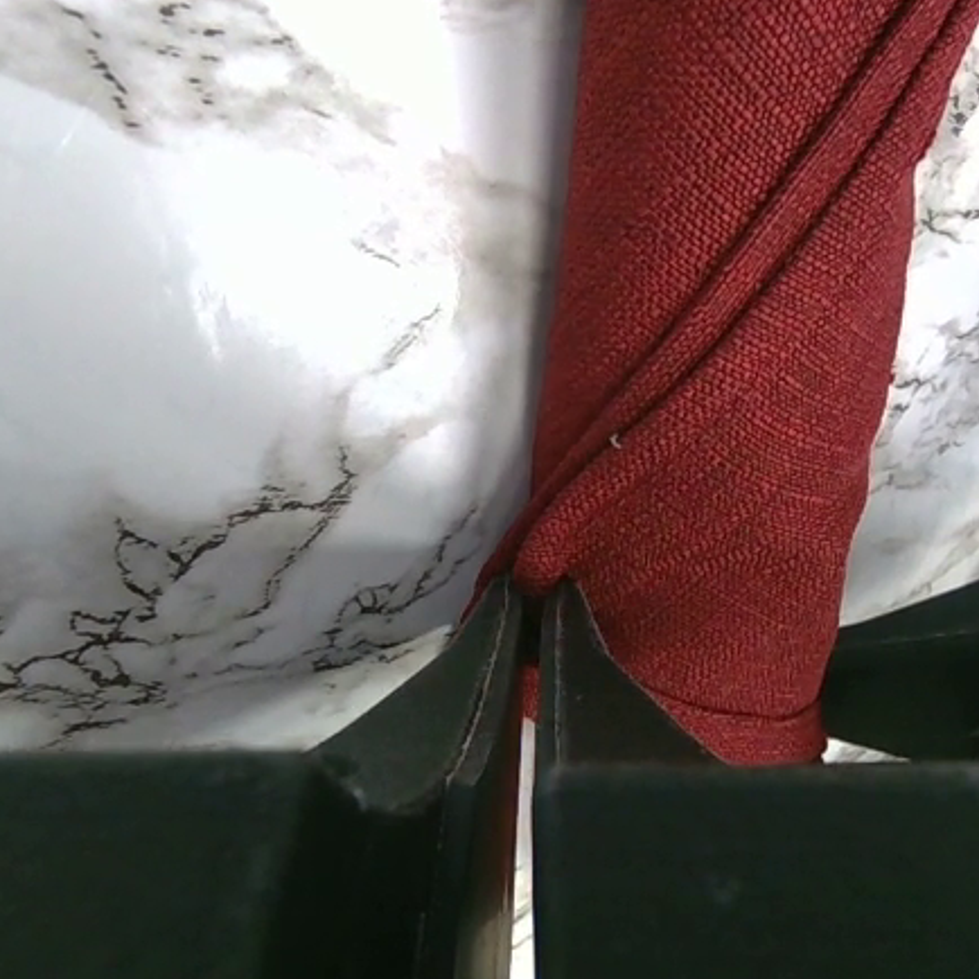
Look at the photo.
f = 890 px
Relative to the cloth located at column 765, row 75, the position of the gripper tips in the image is lower.
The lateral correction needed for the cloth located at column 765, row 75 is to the right.
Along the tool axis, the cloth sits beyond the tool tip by 2.4 centimeters.
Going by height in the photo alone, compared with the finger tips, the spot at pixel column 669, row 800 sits lower.
